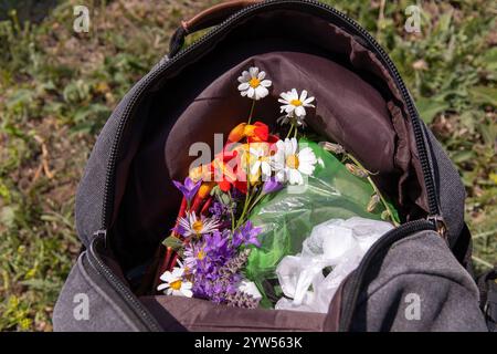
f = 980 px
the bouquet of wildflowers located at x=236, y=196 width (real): 6.5 in
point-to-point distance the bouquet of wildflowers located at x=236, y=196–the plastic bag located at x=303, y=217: 2.2 in
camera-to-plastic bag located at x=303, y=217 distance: 30.8 in
